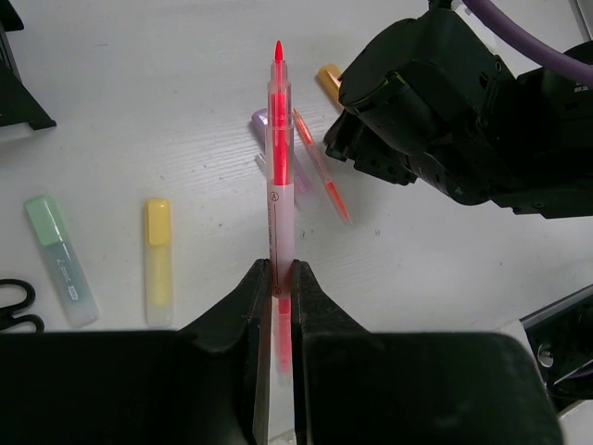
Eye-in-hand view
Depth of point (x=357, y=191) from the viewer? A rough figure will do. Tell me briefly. About 418 mm from the camera.
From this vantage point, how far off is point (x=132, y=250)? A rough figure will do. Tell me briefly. About 340 mm from the camera.
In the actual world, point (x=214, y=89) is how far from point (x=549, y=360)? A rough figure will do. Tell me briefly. ~520 mm
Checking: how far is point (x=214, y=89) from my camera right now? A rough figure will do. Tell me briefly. Approximately 388 mm.
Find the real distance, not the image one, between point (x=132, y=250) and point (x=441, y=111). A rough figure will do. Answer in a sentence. My estimate is 289 mm.
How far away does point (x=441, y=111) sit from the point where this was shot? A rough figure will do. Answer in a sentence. I'd say 195 mm.
